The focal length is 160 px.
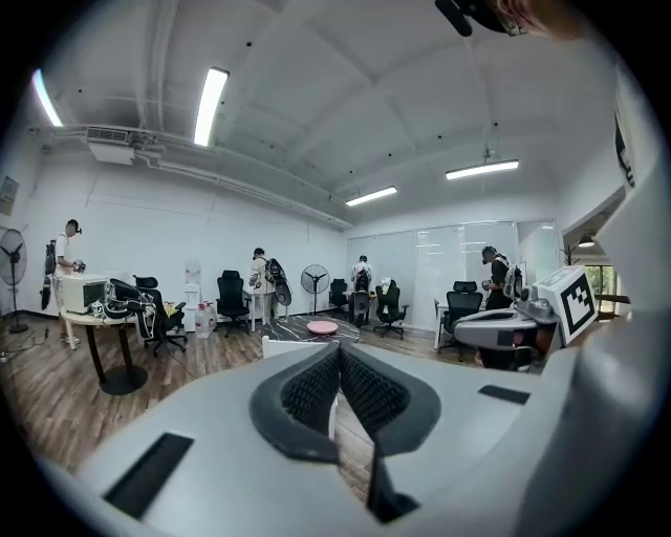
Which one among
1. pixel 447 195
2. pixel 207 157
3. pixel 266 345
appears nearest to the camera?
pixel 266 345

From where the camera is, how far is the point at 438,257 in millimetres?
3043

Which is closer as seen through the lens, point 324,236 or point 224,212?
point 224,212

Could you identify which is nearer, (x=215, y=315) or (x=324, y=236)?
(x=215, y=315)

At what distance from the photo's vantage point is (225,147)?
2390 mm

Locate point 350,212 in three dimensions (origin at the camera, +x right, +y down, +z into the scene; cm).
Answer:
(44.7, -173.0, 482.2)

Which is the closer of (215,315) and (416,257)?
(215,315)

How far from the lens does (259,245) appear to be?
10.461 ft

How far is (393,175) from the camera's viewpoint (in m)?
3.28

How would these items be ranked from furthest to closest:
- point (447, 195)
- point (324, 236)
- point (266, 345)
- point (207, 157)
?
1. point (324, 236)
2. point (447, 195)
3. point (207, 157)
4. point (266, 345)

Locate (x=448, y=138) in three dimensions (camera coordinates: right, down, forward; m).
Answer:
(2.023, -2.328, 2.032)

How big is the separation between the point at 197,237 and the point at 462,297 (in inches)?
173.22

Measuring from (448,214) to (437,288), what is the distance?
1638 mm

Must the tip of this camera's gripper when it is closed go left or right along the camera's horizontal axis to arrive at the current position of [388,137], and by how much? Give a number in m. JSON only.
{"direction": "right", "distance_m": 0.958}

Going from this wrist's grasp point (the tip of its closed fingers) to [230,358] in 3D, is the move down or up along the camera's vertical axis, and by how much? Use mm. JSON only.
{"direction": "down", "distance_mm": 1108}

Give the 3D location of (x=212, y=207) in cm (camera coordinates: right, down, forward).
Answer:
(-238.2, -115.4, 247.3)

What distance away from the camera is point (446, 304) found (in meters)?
2.24

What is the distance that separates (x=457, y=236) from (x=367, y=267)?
2.04 m

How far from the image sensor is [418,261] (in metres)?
3.33

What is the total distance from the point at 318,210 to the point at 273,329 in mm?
3179

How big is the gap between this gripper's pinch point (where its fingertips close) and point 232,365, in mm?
2153

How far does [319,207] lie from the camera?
161.73 inches

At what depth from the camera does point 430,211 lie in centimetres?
320.9

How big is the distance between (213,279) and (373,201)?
170.61 inches

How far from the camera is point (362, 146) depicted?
267.8 centimetres

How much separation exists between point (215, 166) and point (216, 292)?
7.988ft

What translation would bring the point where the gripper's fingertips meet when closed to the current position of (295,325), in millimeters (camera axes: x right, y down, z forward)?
(-358, 443, 1162)
